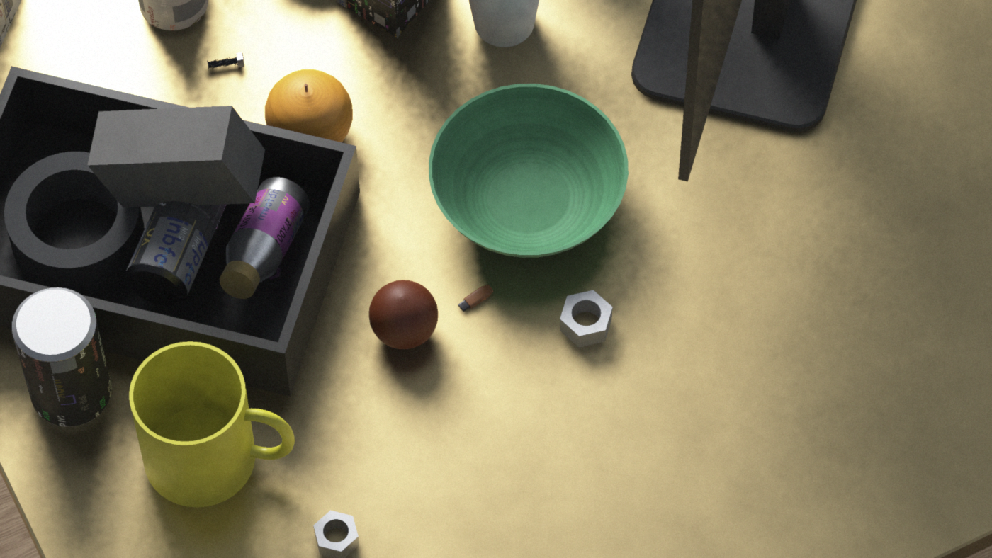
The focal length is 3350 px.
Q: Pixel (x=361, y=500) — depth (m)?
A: I'd say 2.68m.
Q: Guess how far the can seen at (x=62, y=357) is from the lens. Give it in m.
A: Roughly 2.61m from the viewpoint.
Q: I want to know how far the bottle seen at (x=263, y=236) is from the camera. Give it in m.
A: The bottle seen at (x=263, y=236) sits about 2.72m away.
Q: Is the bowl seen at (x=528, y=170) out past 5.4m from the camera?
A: no
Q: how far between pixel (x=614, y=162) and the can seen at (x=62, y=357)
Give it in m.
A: 0.50m
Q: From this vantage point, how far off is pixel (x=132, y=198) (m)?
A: Depth: 2.74m.
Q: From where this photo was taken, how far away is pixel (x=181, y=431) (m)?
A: I'd estimate 2.71m.
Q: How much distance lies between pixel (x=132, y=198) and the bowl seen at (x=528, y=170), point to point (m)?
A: Just about 0.34m.
